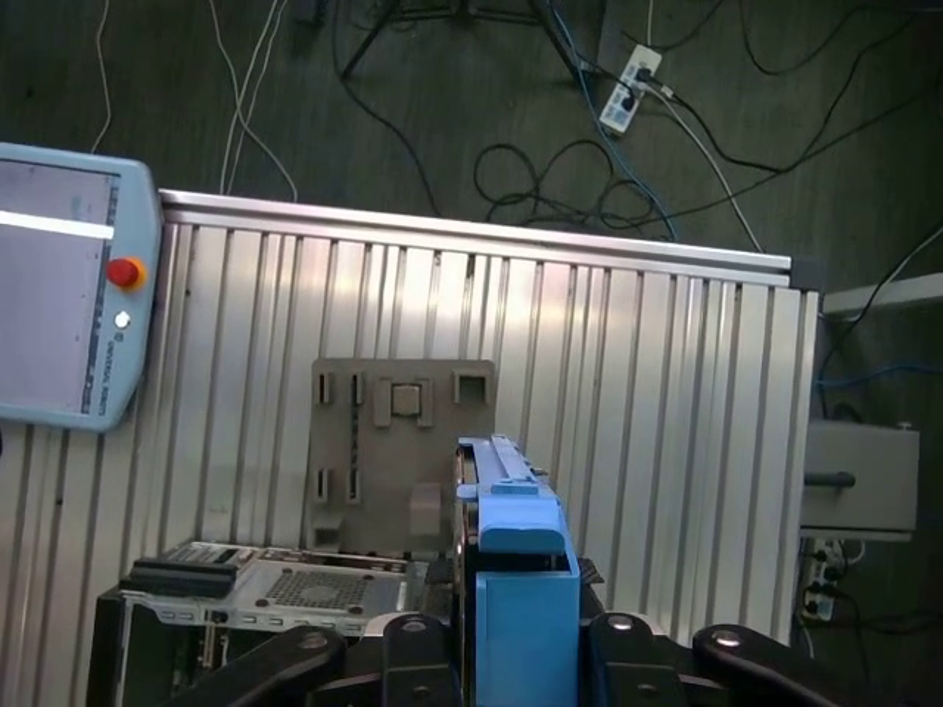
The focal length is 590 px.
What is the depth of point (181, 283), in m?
0.667
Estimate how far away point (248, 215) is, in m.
0.669
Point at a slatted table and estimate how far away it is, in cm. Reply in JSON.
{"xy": [649, 413], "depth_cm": 68.4}
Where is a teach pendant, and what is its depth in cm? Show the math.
Location: (58, 280)
Opposite edges: (81, 153), (81, 429)
Size in the image = 429 - 153 = 276 px
Real size ≈ 29.8 cm
Distance = focal length · real size / size in the image = 590 · 29.8 / 276 = 63.7 cm
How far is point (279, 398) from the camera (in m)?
0.668
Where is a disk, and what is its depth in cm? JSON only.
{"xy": [513, 567], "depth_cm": 12.1}
